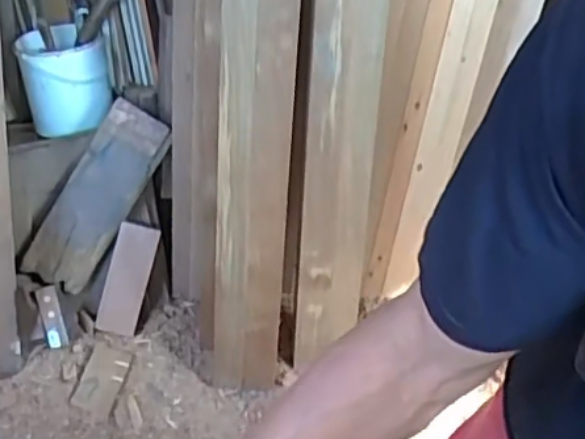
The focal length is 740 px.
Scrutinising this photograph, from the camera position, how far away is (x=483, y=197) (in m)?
0.36

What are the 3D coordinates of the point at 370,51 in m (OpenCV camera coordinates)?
(0.132, -0.285, 1.255)

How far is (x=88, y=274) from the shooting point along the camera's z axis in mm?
1458

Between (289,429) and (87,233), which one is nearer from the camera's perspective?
(289,429)

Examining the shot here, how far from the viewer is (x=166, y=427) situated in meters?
1.34

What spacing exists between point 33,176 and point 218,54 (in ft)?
1.47

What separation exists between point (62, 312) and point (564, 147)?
124.2 cm

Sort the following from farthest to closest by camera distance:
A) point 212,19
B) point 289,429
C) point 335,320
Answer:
1. point 335,320
2. point 212,19
3. point 289,429

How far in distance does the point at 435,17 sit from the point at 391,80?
129 millimetres

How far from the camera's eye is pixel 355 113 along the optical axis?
128.5cm

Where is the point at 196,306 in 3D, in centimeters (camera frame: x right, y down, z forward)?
(-19.4, 17.7, 148.1)

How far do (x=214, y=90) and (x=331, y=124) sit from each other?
0.21 metres

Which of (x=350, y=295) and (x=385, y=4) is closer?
(x=385, y=4)

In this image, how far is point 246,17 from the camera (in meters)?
1.17

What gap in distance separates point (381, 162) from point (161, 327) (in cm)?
53.9

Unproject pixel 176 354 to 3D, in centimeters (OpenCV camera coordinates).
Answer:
(-22.5, 26.2, 142.4)

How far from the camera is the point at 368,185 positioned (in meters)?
1.36

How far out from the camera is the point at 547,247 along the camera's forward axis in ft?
1.08

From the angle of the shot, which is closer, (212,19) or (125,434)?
(212,19)

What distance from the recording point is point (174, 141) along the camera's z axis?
1.45 m

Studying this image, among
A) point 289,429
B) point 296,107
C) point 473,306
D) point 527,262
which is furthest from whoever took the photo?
point 296,107

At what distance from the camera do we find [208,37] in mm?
1152

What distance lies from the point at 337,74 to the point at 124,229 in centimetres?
50.6
